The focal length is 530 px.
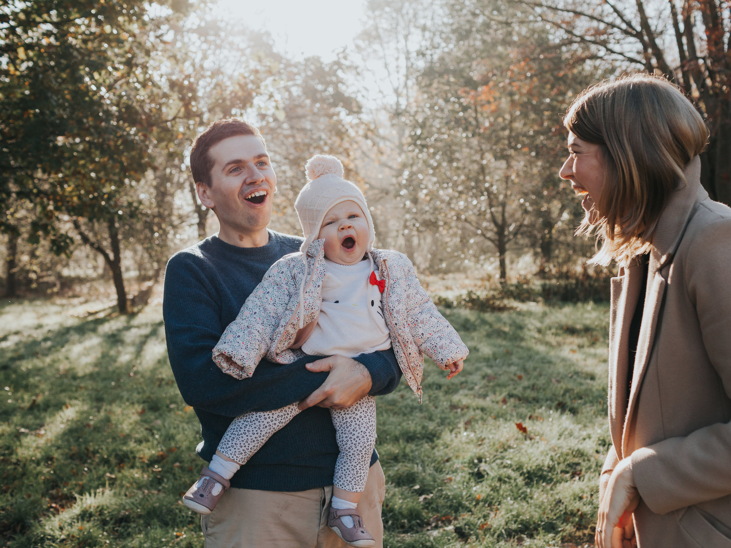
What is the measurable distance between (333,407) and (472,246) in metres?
19.2

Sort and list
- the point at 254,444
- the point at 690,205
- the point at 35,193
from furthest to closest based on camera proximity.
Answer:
1. the point at 35,193
2. the point at 254,444
3. the point at 690,205

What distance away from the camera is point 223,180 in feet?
7.90

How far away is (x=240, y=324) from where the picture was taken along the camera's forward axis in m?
2.04

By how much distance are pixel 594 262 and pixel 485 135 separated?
15341mm

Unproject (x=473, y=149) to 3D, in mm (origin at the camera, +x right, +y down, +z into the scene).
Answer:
(3518, -4049, 17147)

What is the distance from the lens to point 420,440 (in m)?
5.32

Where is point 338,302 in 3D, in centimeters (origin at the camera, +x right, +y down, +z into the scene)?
(-12, 12, 229)

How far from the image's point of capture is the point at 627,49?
1074cm

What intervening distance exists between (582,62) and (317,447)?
33.9 feet

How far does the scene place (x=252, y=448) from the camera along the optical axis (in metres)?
2.04

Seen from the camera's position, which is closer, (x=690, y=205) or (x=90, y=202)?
(x=690, y=205)

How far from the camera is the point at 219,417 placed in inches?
85.5

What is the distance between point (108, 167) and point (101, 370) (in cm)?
407

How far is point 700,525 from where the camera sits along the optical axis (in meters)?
1.52

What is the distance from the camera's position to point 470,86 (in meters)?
17.5

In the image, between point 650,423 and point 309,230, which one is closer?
point 650,423

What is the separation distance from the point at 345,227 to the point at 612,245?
1.08 m

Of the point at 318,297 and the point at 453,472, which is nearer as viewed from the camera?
the point at 318,297

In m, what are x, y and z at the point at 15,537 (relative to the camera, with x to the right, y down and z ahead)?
(-2.57, 1.94, 3.97)

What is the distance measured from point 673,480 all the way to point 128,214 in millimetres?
7310

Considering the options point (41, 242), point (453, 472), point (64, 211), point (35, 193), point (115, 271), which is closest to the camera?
point (453, 472)

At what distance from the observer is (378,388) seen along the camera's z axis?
2.14 m
